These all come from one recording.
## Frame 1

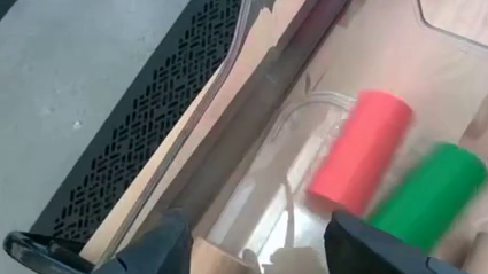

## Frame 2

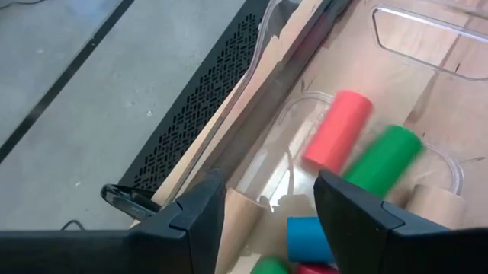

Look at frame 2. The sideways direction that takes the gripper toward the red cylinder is right.
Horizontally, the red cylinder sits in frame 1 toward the right.
